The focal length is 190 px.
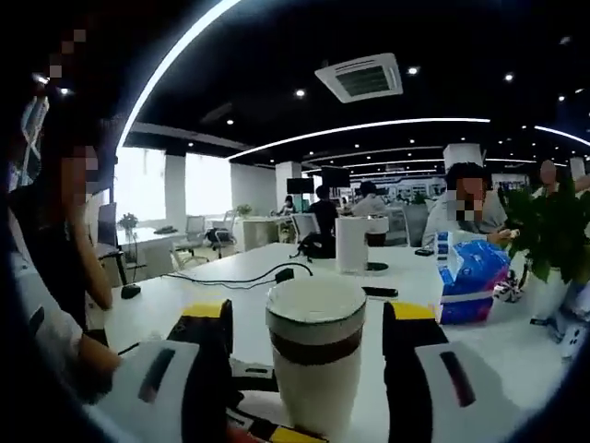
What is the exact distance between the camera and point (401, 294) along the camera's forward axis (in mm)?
475

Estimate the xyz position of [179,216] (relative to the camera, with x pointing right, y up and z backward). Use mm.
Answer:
(-3243, 8, -4219)

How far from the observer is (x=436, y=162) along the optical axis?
492.3 centimetres

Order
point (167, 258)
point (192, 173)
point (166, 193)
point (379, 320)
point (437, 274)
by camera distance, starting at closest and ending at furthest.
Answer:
point (379, 320)
point (437, 274)
point (167, 258)
point (166, 193)
point (192, 173)

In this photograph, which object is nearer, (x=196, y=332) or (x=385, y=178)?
(x=196, y=332)

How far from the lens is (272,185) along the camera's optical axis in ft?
21.488

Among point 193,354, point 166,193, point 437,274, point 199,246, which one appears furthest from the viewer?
point 166,193

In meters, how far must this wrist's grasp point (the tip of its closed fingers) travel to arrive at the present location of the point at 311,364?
0.055

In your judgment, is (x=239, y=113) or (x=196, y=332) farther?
(x=239, y=113)

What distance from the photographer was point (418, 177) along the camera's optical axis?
5136mm

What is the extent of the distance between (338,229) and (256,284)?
1.182 feet

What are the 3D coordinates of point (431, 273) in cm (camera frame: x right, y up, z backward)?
(45.8, -20.7, -57.9)

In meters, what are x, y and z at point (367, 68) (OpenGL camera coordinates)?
(0.765, 1.848, -1.821)

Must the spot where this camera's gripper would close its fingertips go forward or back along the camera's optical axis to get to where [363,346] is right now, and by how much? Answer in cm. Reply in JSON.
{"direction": "forward", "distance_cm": 16.8}

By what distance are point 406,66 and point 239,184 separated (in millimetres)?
5351

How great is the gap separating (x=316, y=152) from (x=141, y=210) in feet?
17.122

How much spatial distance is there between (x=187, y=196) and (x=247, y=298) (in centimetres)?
501.6

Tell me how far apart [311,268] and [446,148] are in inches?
231.84

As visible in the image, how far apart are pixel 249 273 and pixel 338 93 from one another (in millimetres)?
2821

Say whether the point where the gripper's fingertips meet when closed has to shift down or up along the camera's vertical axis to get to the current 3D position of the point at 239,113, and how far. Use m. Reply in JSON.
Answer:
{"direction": "up", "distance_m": 2.164}

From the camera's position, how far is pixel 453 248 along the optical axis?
33.7cm

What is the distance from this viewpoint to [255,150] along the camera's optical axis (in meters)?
5.542

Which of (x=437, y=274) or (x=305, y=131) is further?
(x=305, y=131)

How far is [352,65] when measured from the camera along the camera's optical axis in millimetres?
1790

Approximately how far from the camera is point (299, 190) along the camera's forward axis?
4438mm

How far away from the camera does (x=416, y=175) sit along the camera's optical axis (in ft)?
17.009

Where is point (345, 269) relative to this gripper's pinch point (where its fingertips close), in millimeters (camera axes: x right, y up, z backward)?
(137, -142, -581)
